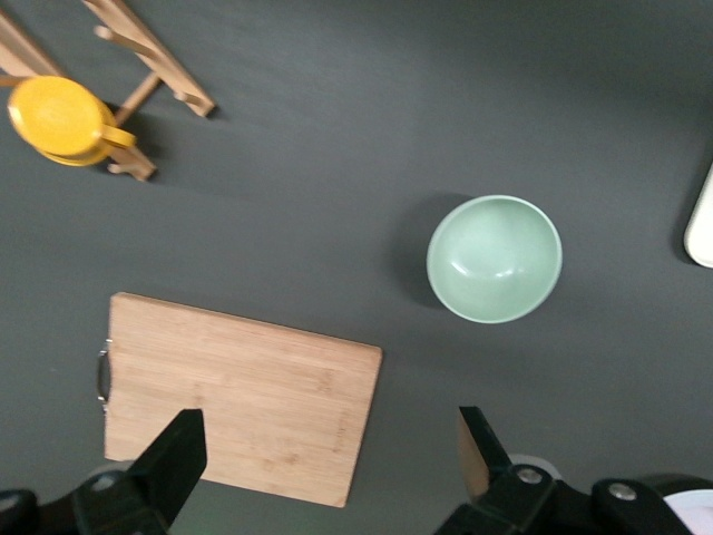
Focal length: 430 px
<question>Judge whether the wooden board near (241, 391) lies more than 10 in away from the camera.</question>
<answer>yes</answer>
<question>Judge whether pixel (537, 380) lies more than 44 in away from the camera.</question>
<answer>no</answer>
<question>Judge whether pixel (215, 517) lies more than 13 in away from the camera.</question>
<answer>yes</answer>
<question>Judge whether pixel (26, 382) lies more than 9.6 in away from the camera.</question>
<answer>yes</answer>
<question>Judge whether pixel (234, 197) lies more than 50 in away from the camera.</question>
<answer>no</answer>
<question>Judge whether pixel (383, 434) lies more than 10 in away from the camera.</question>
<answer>yes</answer>
